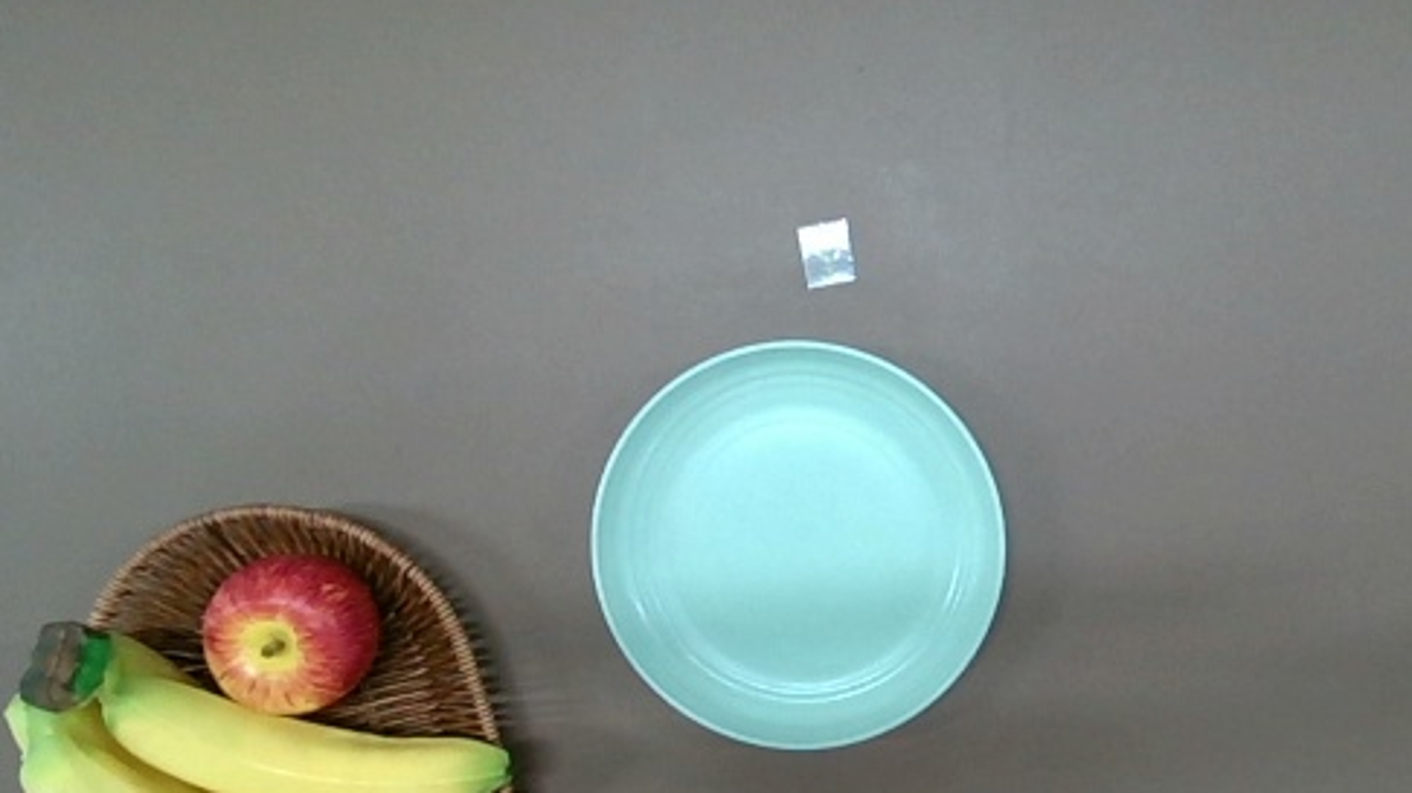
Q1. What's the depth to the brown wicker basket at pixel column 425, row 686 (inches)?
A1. It's 22.6 inches away.

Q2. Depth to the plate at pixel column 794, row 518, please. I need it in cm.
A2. Depth: 55.7 centimeters.

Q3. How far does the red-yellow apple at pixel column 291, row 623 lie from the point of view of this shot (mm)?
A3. 510 millimeters, roughly.

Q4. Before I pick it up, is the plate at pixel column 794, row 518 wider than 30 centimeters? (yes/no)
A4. No.

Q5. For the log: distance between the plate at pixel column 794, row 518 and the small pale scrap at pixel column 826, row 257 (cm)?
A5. Around 12.8 centimeters, point to point.

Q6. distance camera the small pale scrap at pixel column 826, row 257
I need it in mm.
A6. Looks like 544 millimeters.

